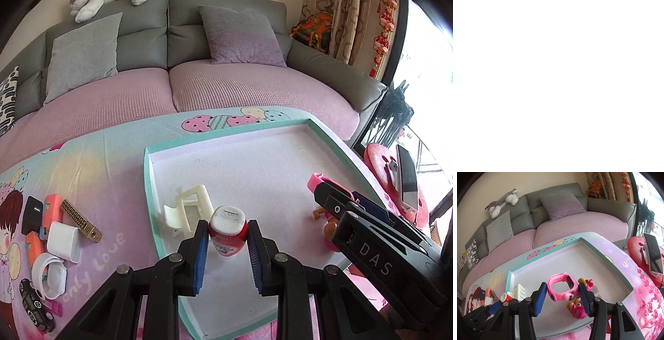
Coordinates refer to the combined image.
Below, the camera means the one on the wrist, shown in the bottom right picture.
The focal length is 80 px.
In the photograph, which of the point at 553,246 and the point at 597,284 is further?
the point at 553,246

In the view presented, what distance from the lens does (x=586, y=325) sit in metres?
0.10

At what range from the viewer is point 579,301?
0.12m

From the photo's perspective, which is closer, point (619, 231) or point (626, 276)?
point (626, 276)

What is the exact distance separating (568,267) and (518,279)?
0.18 meters

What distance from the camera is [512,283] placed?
233 millimetres

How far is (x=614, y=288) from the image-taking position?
0.14 m

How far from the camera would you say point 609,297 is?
5.37 inches

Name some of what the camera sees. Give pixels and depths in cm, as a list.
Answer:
- pink watch (562,290): 18.0 cm

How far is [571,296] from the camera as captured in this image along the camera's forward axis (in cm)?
10.4

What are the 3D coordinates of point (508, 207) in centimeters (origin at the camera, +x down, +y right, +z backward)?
(-70.3, -67.6, -64.7)

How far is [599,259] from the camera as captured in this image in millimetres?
203

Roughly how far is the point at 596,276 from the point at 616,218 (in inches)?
25.77

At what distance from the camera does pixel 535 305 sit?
0.07 metres

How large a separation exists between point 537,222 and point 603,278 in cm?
89.7

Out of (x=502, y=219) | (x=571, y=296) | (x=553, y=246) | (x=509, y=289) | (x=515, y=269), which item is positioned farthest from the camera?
(x=502, y=219)

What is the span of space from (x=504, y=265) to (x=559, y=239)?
0.32 m

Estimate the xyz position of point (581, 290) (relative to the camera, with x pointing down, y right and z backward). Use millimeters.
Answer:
(37, 27, -102)
